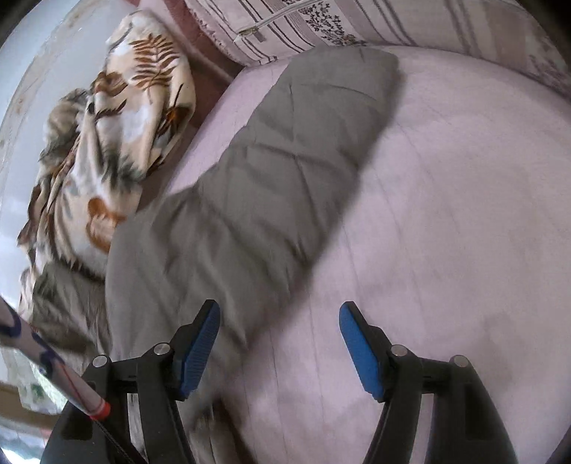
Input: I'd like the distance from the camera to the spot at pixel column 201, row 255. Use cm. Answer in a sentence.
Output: The camera's distance to the spot at pixel column 201, row 255 comes out to 15.9 centimeters.
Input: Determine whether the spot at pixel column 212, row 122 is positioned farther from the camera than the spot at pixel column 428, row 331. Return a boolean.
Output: True
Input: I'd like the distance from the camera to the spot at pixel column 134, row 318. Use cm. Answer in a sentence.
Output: In camera coordinates, the spot at pixel column 134, row 318 has a depth of 14.0 centimeters.
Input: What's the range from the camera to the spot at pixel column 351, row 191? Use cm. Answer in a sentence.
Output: The spot at pixel column 351, row 191 lies at roughly 16.1 centimeters from the camera.
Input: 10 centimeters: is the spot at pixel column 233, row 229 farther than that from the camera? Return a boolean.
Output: True
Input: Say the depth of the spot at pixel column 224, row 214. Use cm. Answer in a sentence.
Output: Relative to the camera, the spot at pixel column 224, row 214 sits at a depth of 17.5 centimeters.
